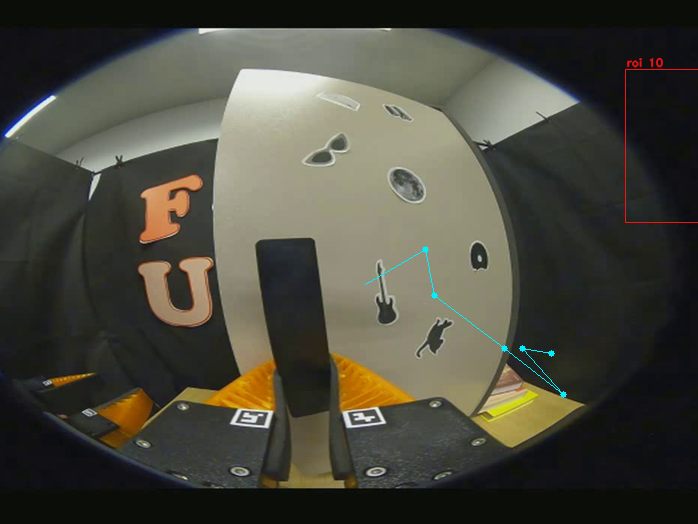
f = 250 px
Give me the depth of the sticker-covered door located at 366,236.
17.8 centimeters

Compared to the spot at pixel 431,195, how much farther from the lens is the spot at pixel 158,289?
30.6 centimeters

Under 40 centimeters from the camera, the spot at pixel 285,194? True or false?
true

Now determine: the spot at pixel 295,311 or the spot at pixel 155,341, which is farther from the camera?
the spot at pixel 155,341

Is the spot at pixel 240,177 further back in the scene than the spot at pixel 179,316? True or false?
false

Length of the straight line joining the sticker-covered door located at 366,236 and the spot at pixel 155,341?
75.8 centimeters

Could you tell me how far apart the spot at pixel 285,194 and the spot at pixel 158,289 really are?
63.0 centimeters

